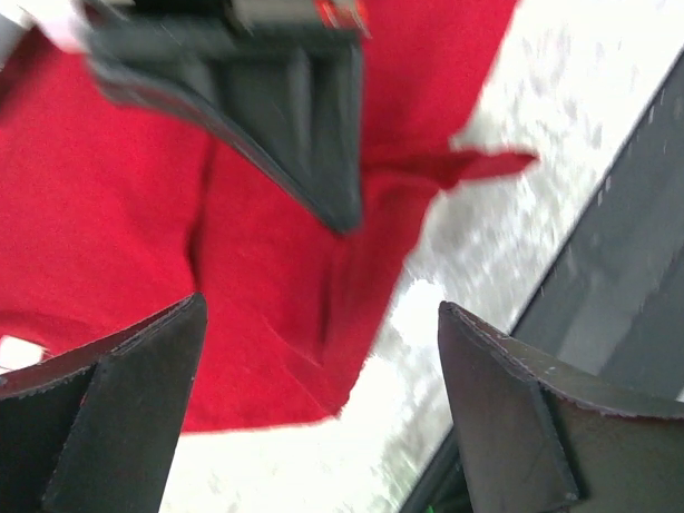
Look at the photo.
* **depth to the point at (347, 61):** 6.8 in.
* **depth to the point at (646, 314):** 11.6 in.
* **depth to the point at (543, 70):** 11.4 in.
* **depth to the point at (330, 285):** 11.9 in.
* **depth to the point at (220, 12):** 5.9 in.
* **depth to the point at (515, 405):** 3.3 in.
